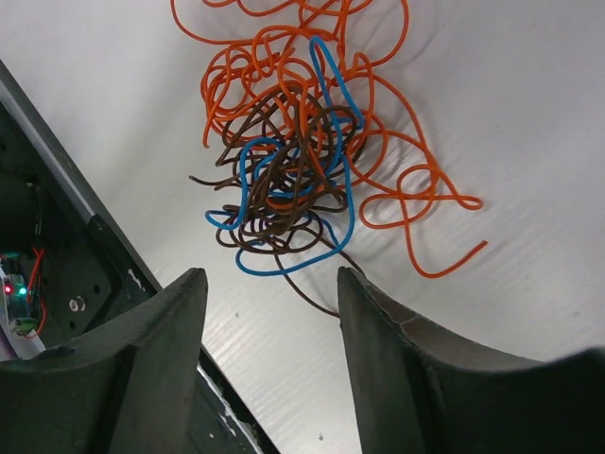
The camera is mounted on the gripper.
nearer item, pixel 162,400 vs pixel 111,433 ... pixel 111,433
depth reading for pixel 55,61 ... 27 cm
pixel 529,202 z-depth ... 16 cm
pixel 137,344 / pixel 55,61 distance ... 28 cm
